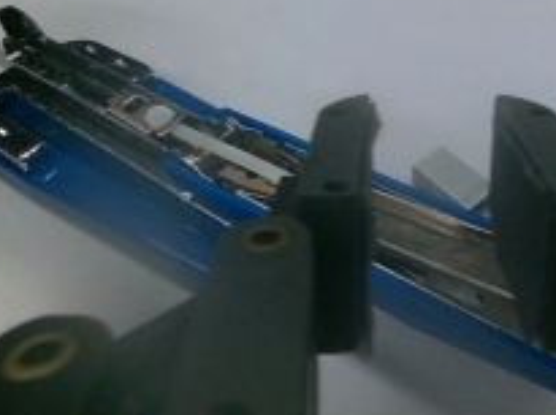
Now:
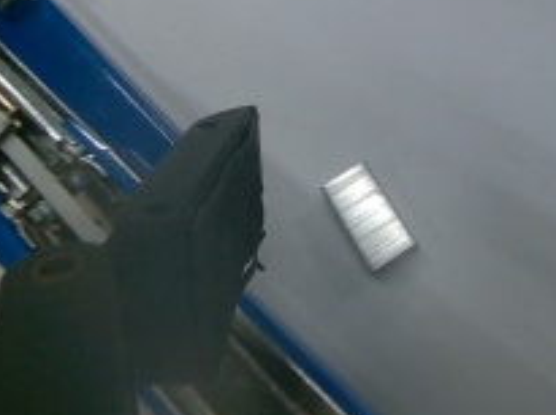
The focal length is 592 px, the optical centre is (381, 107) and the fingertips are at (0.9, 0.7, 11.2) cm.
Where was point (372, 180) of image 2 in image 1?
[455, 160]
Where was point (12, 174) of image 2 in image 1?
[183, 144]
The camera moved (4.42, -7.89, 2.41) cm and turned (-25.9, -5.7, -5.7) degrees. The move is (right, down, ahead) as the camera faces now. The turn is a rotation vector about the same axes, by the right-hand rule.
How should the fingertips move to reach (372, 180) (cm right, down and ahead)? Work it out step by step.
In image 1: (455, 160)
Lens distortion: small
Corrected for the turn = (455, 160) rotated by (25.9, 5.7, 5.7) degrees = (531, -108)
Parallax in y = -108 - 180 = -288 px
Pixels from centre = -108 - 107 = -215 px
Depth = (focal length * move down - pixels from centre * move ahead) / parallax = (592 * (-7.89) - (-215) * 2.41) / (-288) = (-4670.88 - (-518.15)) / (-288) = -4152.73 / (-288) = 14.4 cm
Right of the camera = (x - centre x) * depth / focal length = (372 - 381) * 14.4 / 592 = -0.2 cm
Down from the camera = (y - centre y) * depth / focal length = (180 - 107) * 14.4 / 592 = 1.8 cm
Offset = (right, down, depth) - fingertips = (-0.2, 1.8, 14.4) - (0.9, 0.7, 11.2) = (-1.1, 1.1, 3.2) cm
Would the fingertips close on that exact spot? no
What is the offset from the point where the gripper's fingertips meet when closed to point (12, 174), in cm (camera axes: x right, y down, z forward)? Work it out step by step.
In image 1: (183, 144)
Lens distortion: small
Corrected for the turn = (183, 144) rotated by (25.9, 5.7, 5.7) degrees = (245, -152)
Parallax in y = -152 - 174 = -326 px
Pixels from centre = -152 - 107 = -259 px
Depth = (focal length * move down - pixels from centre * move ahead) / parallax = (592 * (-7.89) - (-259) * 2.41) / (-326) = (-4670.88 - (-624.19)) / (-326) = -4046.69 / (-326) = 12.4 cm
Right of the camera = (x - centre x) * depth / focal length = (12 - 381) * 12.4 / 592 = -7.7 cm
Down from the camera = (y - centre y) * depth / focal length = (174 - 107) * 12.4 / 592 = 1.4 cm
Offset = (right, down, depth) - fingertips = (-7.7, 1.4, 12.4) - (0.9, 0.7, 11.2) = (-8.6, 0.7, 1.2) cm
Would the fingertips close on that exact spot? no
